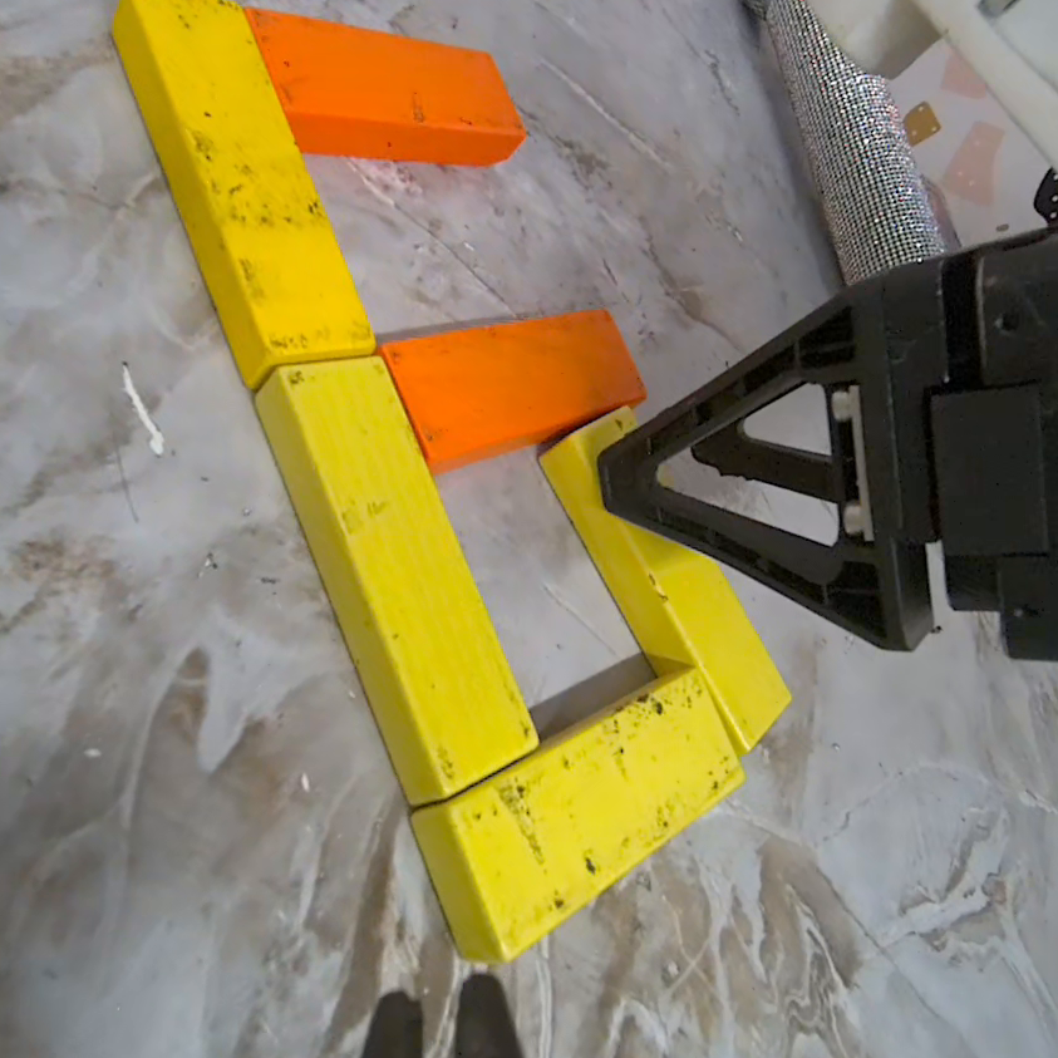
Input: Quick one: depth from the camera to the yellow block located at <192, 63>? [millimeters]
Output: 189 mm
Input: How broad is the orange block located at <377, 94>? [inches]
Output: 1.4 in
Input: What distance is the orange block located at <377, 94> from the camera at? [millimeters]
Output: 223 mm
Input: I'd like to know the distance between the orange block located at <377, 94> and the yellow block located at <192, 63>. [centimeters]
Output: 5.3 cm
